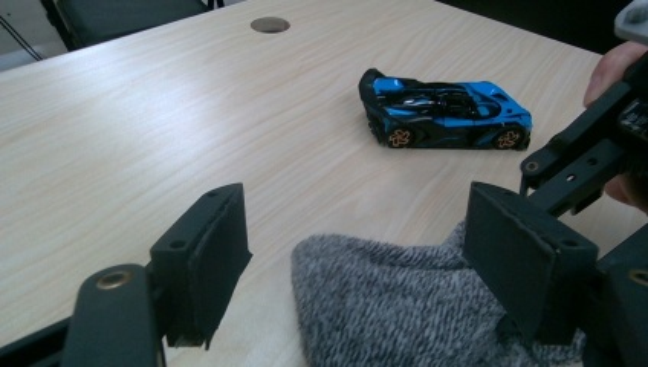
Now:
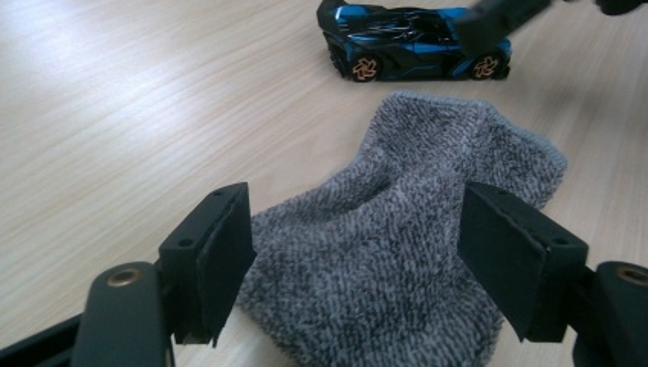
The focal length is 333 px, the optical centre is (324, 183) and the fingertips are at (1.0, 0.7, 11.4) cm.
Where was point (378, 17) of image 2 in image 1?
[412, 92]
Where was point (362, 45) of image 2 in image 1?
[399, 119]
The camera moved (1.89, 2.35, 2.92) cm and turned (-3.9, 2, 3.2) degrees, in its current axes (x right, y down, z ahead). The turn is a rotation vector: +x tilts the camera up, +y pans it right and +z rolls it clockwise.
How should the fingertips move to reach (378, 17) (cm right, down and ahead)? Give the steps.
Same point in image 1: (412, 92)
Lens distortion: small
With the camera's turn undone = (412, 92) rotated by (3.9, -2, -3.2) degrees = (396, 63)
Disparity in y = 63 - 17 = 46 px
Pixels from centre = 63 - 183 = -120 px
Depth = (focal length * move down - pixels from centre * move ahead) / disparity = (333 * 2.35 - (-120) * 2.92) / 46 = (782.55 - (-350.4)) / 46 = 1132.95 / 46 = 24.6 cm
Right of the camera = (x - centre x) * depth / focal length = (378 - 324) * 24.6 / 333 = 4.0 cm
Down from the camera = (y - centre y) * depth / focal length = (17 - 183) * 24.6 / 333 = -12.3 cm
From the fingertips = (right, down, depth) - fingertips = (4.0, -12.3, 24.6) - (1.0, 0.7, 11.4) = (3.0, -13.0, 13.2) cm
Between the fingers? no
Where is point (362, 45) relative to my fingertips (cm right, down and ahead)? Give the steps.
Same point in image 1: (399, 119)
Lens distortion: small
With the camera's turn undone = (399, 119) rotated by (3.9, -2, -3.2) degrees = (384, 92)
Disparity in y = 92 - 45 = 47 px
Pixels from centre = 92 - 183 = -91 px
Depth = (focal length * move down - pixels from centre * move ahead) / disparity = (333 * 2.35 - (-91) * 2.92) / 47 = (782.55 - (-265.72)) / 47 = 1048.27 / 47 = 22.3 cm
Right of the camera = (x - centre x) * depth / focal length = (362 - 324) * 22.3 / 333 = 2.5 cm
Down from the camera = (y - centre y) * depth / focal length = (45 - 183) * 22.3 / 333 = -9.2 cm
From the fingertips = (right, down, depth) - fingertips = (2.5, -9.2, 22.3) - (1.0, 0.7, 11.4) = (1.5, -9.9, 10.9) cm
Between the fingers? no
